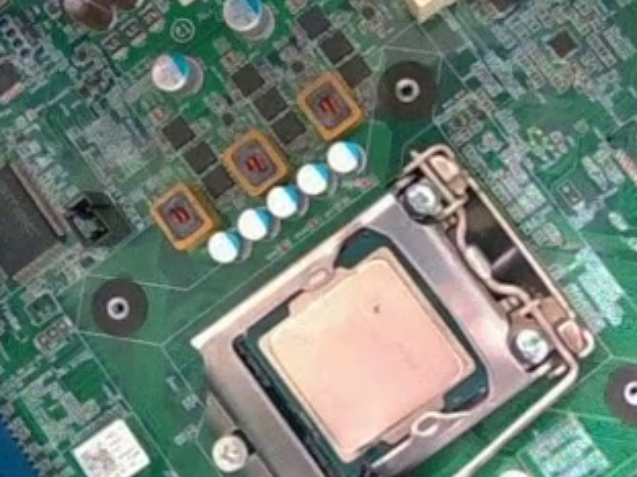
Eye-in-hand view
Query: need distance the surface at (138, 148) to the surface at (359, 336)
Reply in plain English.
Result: That's roughly 6.1 cm.
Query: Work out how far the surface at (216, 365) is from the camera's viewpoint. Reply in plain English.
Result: 16.5 cm from the camera.
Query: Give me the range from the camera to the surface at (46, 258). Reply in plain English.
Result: 17.3 cm.
